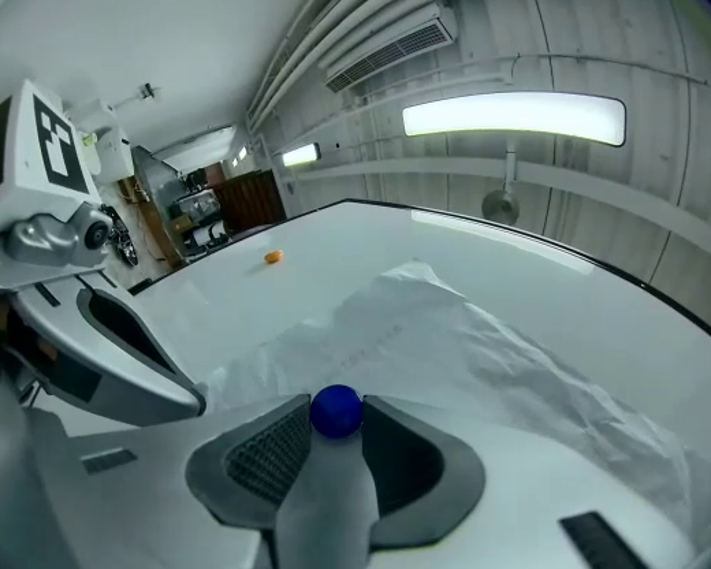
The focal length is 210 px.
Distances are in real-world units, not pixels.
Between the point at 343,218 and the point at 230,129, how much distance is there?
5.38 metres

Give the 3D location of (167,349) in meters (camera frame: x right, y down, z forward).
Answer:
(-0.197, 0.069, 0.163)

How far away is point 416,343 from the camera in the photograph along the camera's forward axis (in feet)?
0.47

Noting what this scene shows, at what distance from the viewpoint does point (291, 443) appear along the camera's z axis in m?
0.08

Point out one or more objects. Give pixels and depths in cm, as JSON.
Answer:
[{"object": "blue magnet", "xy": [338, 412], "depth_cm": 9.5}]

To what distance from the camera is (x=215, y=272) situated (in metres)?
0.30

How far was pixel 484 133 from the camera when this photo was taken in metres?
0.97

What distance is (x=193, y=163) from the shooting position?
3.57 metres

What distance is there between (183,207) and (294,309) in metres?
4.64

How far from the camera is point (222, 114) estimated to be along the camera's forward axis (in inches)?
117.03

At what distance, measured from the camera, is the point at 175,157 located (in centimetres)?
324.8

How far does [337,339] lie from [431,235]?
0.703 feet

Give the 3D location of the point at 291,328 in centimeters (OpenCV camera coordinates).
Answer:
(-5.6, 3.9, 17.3)

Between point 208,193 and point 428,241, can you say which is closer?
point 428,241

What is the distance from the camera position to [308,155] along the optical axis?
2.27 meters

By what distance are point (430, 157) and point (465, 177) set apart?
0.30 m

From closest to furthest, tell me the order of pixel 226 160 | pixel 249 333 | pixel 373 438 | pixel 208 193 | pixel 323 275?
pixel 373 438
pixel 249 333
pixel 323 275
pixel 208 193
pixel 226 160

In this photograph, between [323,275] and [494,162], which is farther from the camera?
[494,162]
